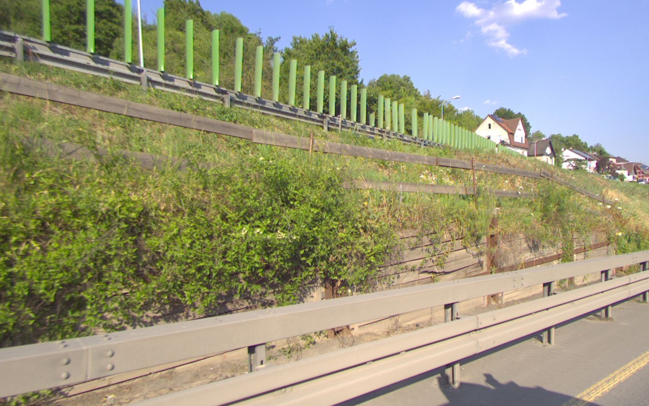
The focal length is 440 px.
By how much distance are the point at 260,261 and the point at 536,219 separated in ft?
22.2

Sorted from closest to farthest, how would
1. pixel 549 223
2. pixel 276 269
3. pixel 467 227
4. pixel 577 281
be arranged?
pixel 276 269
pixel 467 227
pixel 549 223
pixel 577 281

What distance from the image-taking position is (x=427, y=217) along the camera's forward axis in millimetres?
6555

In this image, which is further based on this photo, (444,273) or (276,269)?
(444,273)

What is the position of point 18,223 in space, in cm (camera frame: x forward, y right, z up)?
(326, -220, -15)

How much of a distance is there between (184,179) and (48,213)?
1.13 meters

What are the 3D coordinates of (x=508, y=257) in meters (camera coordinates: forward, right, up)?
(7.58, 3.25, -0.92)

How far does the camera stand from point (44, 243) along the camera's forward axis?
3417 millimetres

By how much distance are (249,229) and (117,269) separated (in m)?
1.14

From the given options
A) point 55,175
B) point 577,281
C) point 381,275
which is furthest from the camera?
point 577,281

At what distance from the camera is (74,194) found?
3.49 meters

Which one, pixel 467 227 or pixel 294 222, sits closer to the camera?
pixel 294 222

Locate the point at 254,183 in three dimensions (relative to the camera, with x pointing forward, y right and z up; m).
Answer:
(4.32, -0.68, 0.18)

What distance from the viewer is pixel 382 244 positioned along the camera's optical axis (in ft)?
17.6

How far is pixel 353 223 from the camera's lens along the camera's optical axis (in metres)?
5.28

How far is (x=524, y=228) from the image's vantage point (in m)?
8.36

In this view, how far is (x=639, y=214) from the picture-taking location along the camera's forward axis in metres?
17.1

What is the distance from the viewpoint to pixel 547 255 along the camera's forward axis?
29.3ft

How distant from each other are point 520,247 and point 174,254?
664 cm

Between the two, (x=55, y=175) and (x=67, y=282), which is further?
(x=55, y=175)

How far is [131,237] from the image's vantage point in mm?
3825

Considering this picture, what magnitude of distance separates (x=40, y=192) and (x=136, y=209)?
688 millimetres

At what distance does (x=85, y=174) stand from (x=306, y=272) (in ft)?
7.77
